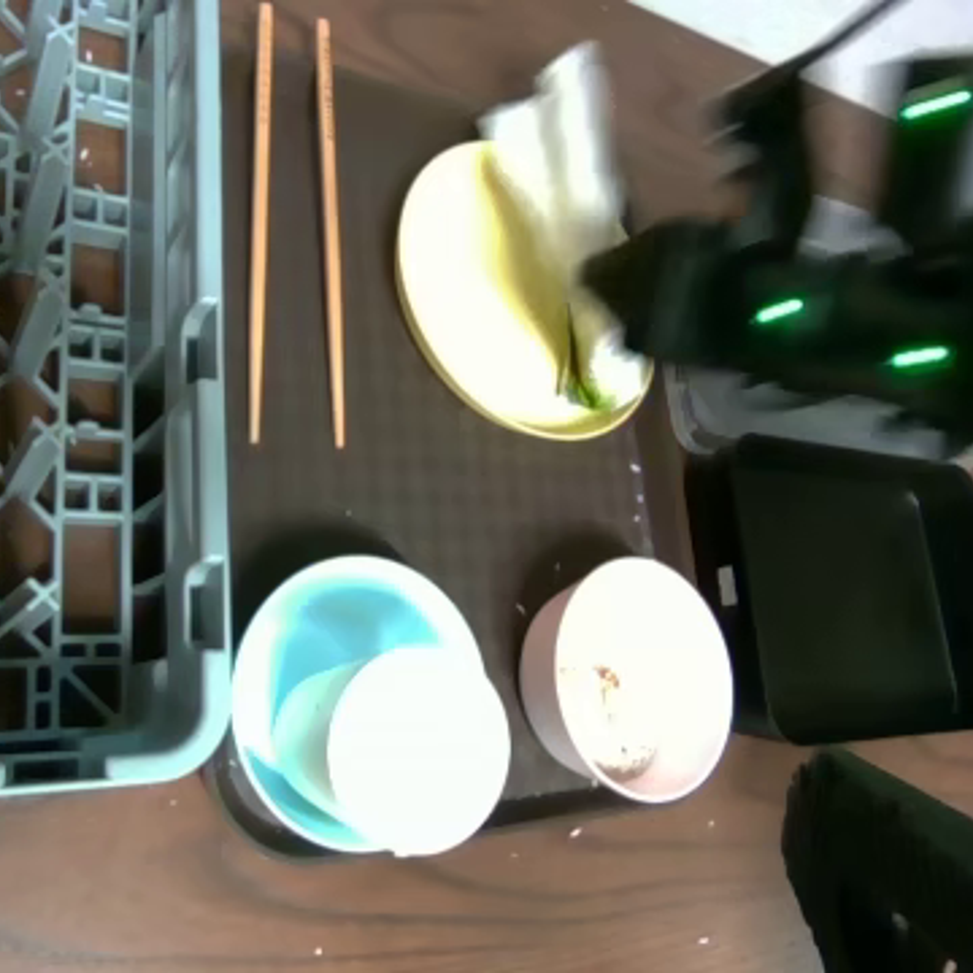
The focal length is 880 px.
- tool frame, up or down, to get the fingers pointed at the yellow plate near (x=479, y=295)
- down
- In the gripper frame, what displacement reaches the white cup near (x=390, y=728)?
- right 0.5 in, then down 5.8 in, then forward 7.1 in
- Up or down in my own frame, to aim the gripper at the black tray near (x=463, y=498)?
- down
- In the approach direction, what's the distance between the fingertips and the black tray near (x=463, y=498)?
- approx. 13.7 in
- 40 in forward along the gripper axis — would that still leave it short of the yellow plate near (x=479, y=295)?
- no
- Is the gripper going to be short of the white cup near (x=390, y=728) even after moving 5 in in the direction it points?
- yes
